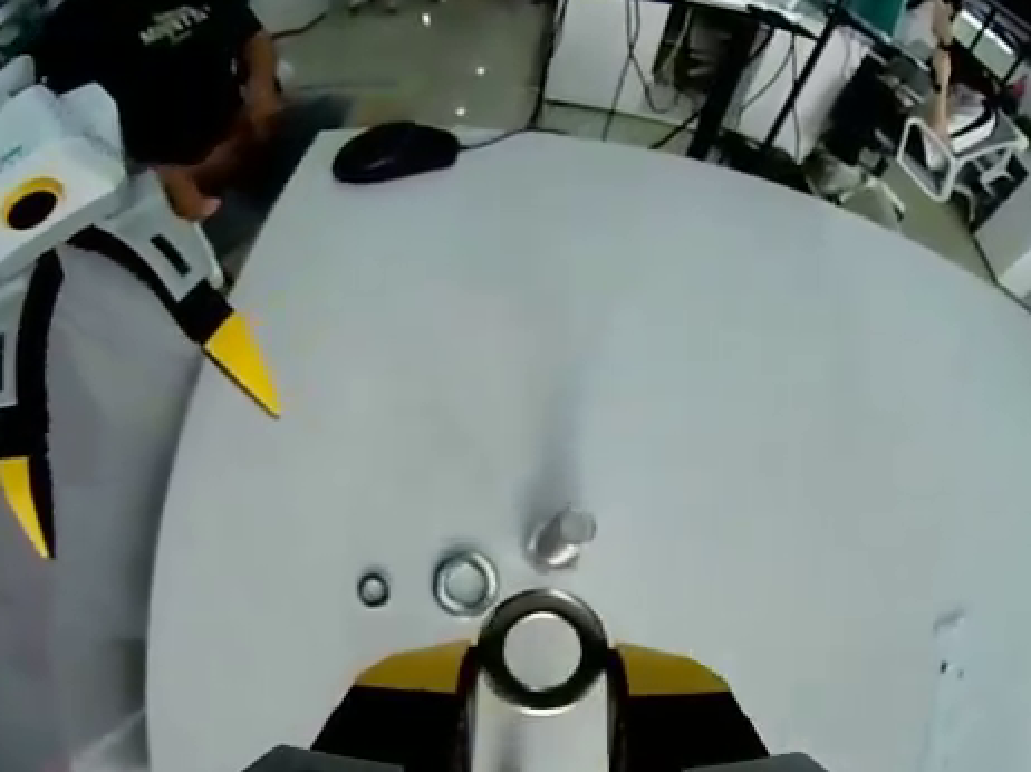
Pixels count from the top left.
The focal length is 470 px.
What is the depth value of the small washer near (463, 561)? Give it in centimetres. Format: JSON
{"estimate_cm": 25}
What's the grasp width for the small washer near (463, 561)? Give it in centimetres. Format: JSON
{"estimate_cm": 3}
